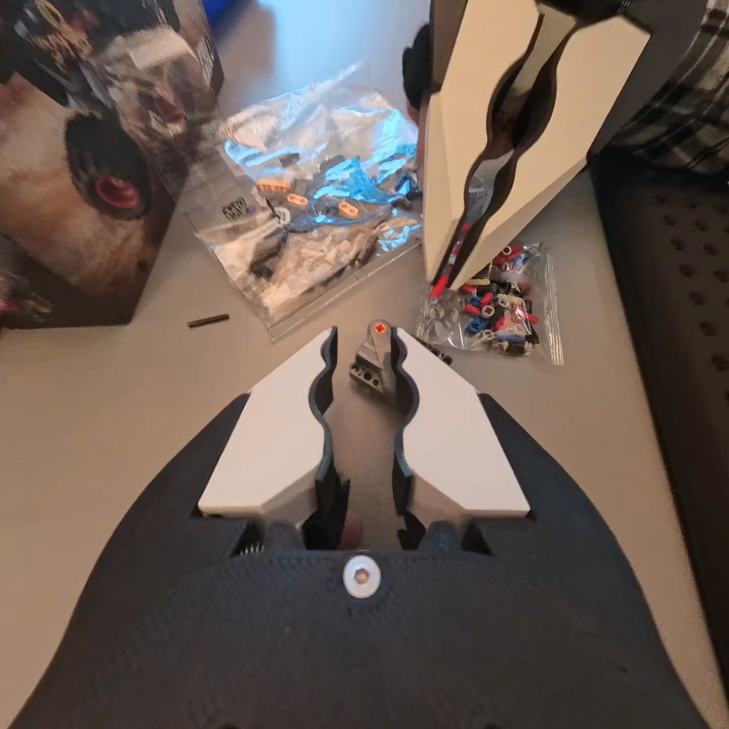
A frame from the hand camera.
Q: how far between the loose black axle at x=208, y=320 and the grey assembly at x=374, y=361
(a) 0.207 m (b) 0.108 m (c) 0.398 m (d) 0.056 m
A: (b)
Q: Which sits further from the lens, the surface at x=41, y=352 or the surface at x=273, y=179?
(a) the surface at x=273, y=179 (b) the surface at x=41, y=352
A: (a)
Q: Please tell me whether the surface at x=328, y=131 or the table at x=118, y=414 is farther from the camera.
(a) the surface at x=328, y=131 (b) the table at x=118, y=414
A: (a)
Q: What's the depth of the grey assembly at x=374, y=361 in this frame?
(a) 0.073 m (b) 0.155 m (c) 0.328 m (d) 0.034 m
A: (b)
Q: Distance from camera to the loose black axle at x=208, y=320: does it exceed 0.1 m?
(a) Yes (b) No
A: (a)
Q: How far are the table at x=118, y=414 and the surface at x=27, y=228 from each other?
(a) 0.092 m (b) 0.134 m
A: (a)
